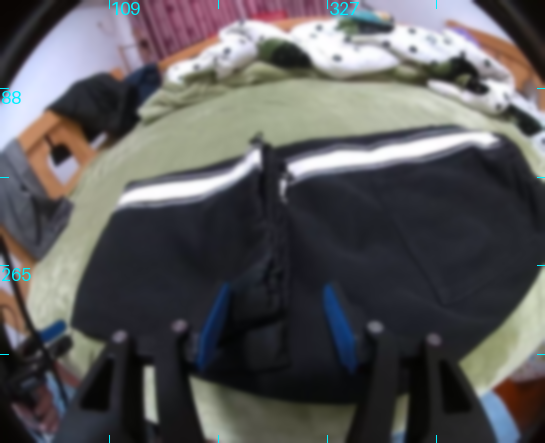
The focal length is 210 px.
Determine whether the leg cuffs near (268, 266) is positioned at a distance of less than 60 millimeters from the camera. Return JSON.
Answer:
{"result": false}
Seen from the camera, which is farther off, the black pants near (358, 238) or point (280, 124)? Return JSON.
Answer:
{"result": "point (280, 124)"}
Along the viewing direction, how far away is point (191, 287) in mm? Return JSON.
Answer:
{"result_mm": 159}
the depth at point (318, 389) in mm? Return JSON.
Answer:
{"result_mm": 99}
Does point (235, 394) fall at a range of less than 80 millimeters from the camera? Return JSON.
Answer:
{"result": false}
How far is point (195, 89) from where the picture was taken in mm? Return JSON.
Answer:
{"result_mm": 613}
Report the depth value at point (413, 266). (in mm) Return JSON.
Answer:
{"result_mm": 142}
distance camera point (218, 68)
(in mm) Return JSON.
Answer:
{"result_mm": 560}
